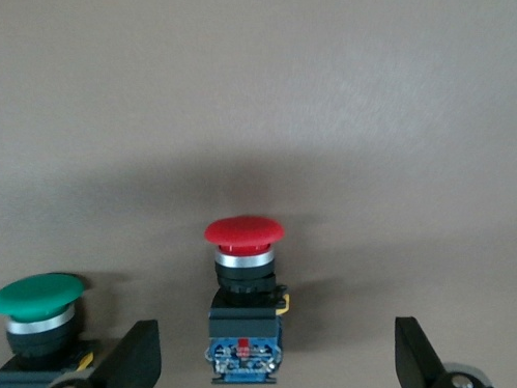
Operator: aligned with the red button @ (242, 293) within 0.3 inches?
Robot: no
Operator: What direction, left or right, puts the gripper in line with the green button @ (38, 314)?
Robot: left
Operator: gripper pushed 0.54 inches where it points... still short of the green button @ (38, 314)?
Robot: yes
